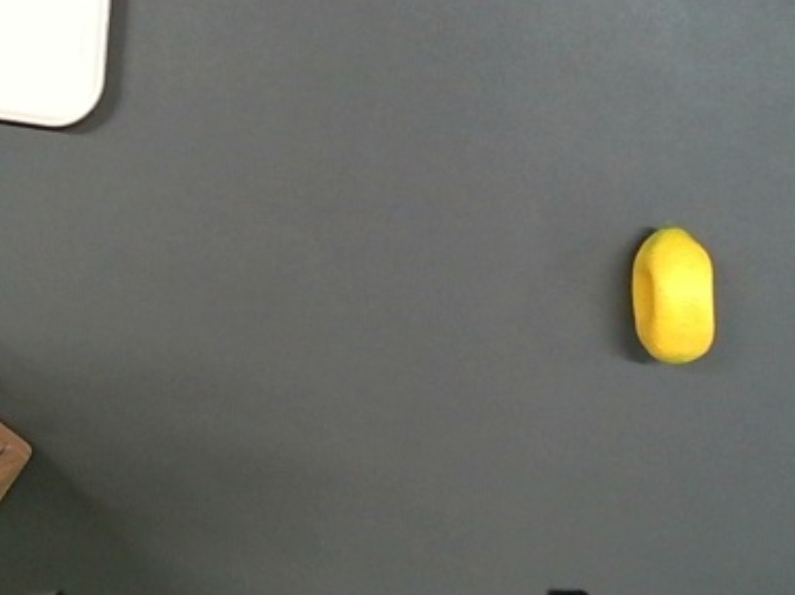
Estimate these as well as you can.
width of the yellow lemon	44 millimetres
physical length of the yellow lemon	82 millimetres
